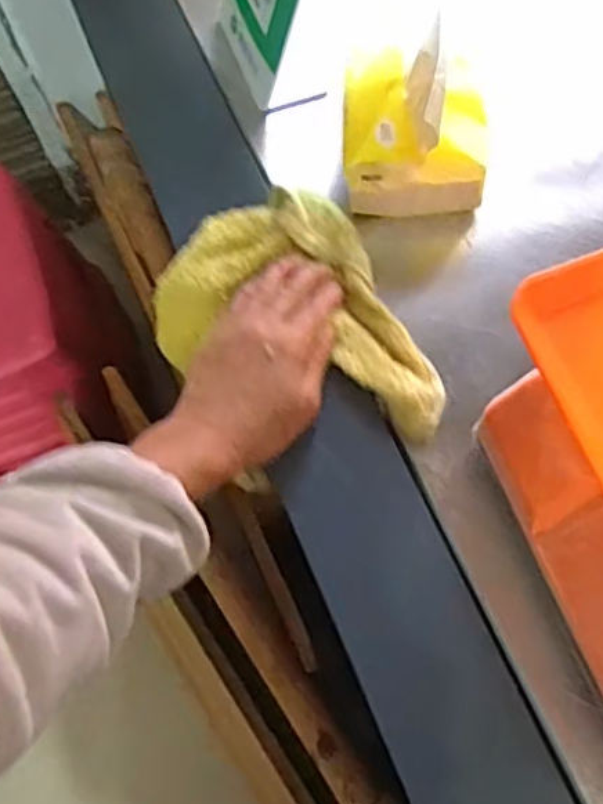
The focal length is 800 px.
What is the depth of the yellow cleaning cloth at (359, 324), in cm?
51.6
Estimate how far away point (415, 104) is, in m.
0.488
